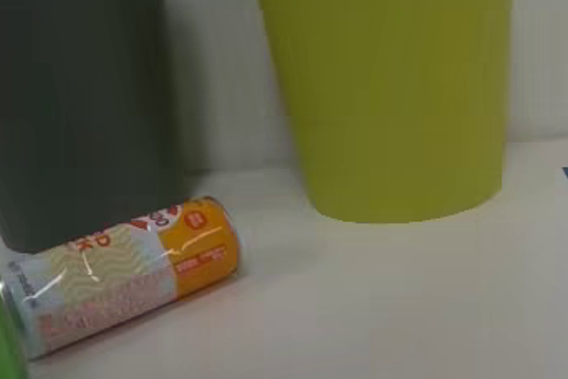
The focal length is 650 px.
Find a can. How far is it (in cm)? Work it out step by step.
Position in the image: (98, 282)
Opposite edges: (106, 231), (138, 314)
Size in the image = √((138 - 106)² + (314 - 231)²) = 89 px
True size ≈ 5.0 cm
Depth = focal length × true size / size in the image = 650 × 5.0 / 89 = 36.5 cm
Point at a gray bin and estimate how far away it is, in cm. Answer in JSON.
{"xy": [60, 86], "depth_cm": 44.8}
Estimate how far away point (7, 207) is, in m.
0.488
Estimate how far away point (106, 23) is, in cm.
45.2
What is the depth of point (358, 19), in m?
0.406
